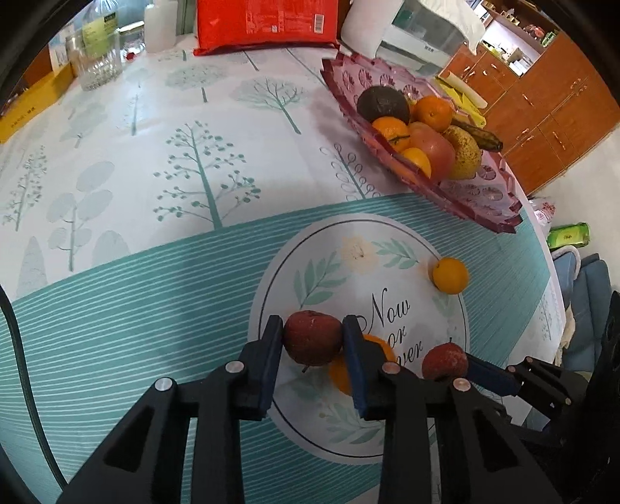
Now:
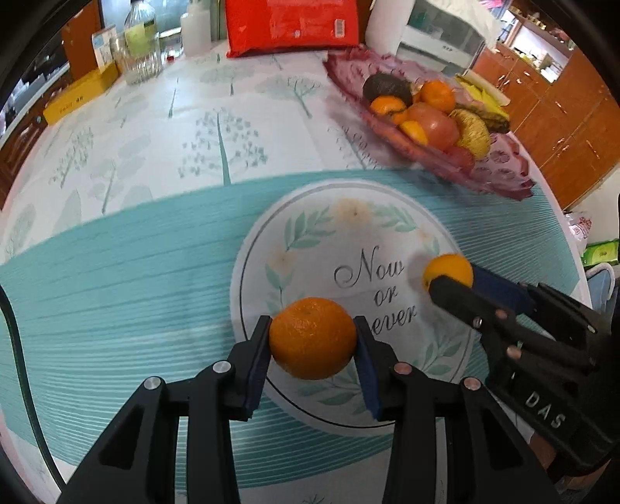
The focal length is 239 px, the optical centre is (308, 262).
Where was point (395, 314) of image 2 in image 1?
[405, 353]
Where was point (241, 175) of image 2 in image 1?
[233, 215]
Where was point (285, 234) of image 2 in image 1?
[296, 289]
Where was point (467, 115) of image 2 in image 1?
[461, 134]
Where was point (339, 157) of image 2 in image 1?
[337, 186]
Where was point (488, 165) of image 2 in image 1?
[475, 182]
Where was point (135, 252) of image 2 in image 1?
[123, 325]
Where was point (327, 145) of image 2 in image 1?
[322, 171]
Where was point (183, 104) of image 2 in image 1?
[148, 115]
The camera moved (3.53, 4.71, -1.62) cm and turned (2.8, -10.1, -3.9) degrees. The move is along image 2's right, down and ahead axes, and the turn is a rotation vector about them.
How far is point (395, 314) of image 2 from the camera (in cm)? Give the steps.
Same point in image 1: (405, 353)
Lens distortion: too large to triangulate
Estimated depth ≈ 16.3 cm
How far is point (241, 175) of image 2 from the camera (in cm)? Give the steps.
Same point in image 1: (233, 215)
Lens distortion: too large to triangulate
Estimated depth ≈ 19.0 cm
